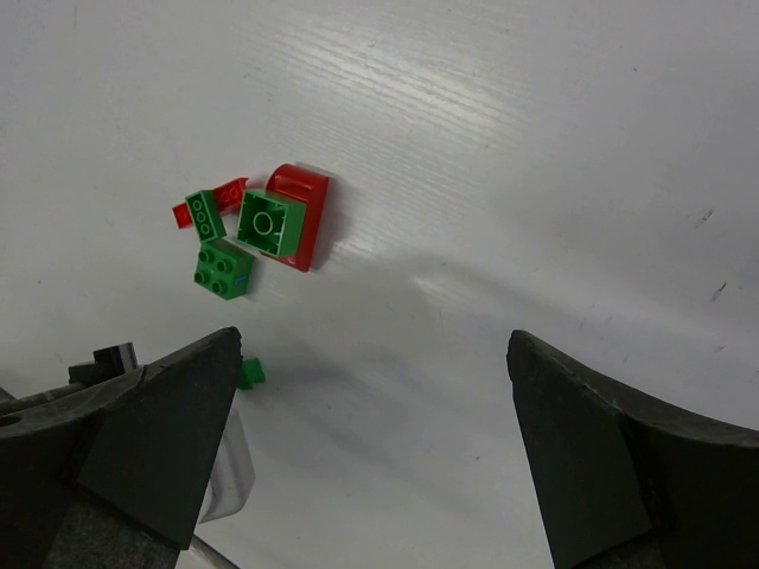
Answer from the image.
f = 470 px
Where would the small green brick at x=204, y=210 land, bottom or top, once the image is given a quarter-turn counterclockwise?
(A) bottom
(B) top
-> A
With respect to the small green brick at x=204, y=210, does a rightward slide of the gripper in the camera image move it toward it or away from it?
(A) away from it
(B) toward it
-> A
